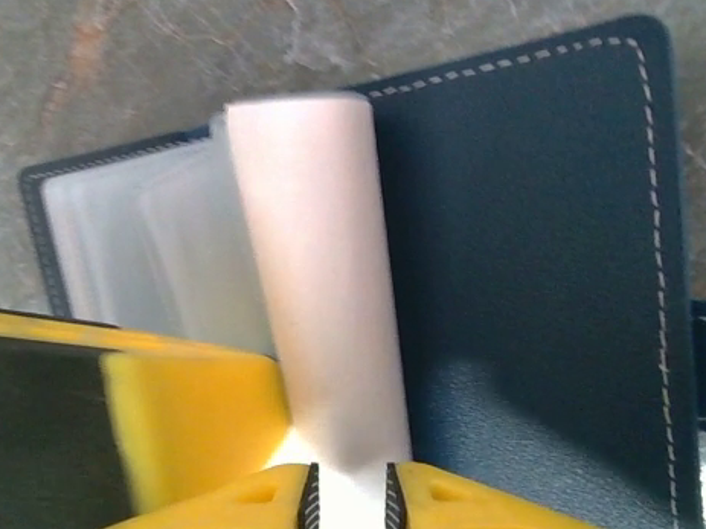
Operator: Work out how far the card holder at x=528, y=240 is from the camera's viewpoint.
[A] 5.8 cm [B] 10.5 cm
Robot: B
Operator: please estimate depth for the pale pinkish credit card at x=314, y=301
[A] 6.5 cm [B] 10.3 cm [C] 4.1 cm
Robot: B
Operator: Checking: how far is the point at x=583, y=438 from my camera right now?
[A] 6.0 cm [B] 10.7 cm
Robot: B
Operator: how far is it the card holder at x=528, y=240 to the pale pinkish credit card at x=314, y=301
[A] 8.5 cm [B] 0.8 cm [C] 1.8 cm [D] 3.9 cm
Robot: D
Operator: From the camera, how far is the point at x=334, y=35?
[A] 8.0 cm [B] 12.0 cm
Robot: B
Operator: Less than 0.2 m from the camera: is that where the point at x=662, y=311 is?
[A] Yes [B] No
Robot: A
